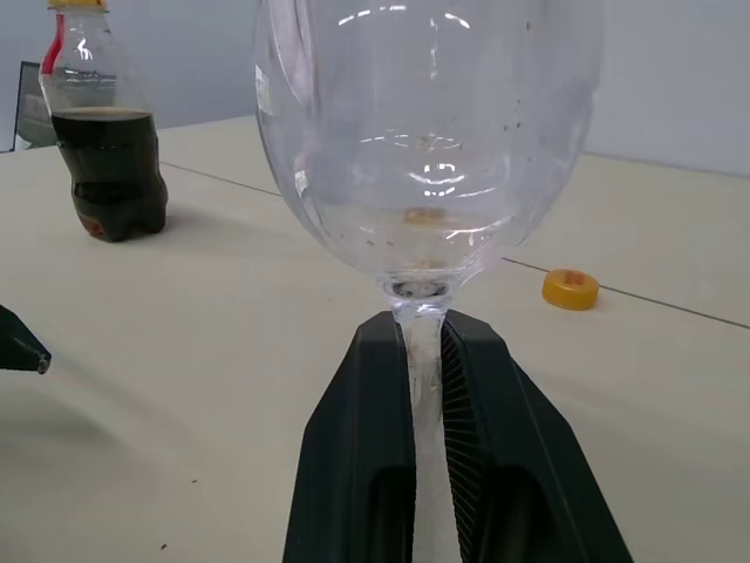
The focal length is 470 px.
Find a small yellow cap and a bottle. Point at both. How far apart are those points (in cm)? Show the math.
Small yellow cap: pixel (571, 290), depth ≈ 25.5 cm
Bottle: pixel (102, 117), depth ≈ 29.5 cm
Gap across the image ≈ 30.2 cm
Depth gap = 29.5 − 25.5 = 4.0 cm
Total distance = √(gap across the image² + depth gap²) = √(30.2² + 4.0²) = 30.5 cm
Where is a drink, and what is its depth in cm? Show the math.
Pixel: (108, 146)
Opposite edges: (100, 108), (128, 234)
Apparent span = √((128 − 100)² + (234 − 108)²) = 129 px
True span ≈ 8.4 cm
Depth = focal length × true span ÷ apparent span = 470 × 8.4 ÷ 129 = 30.6 cm
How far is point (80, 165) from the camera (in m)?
0.301
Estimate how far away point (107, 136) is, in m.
0.296
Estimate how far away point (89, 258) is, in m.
0.306
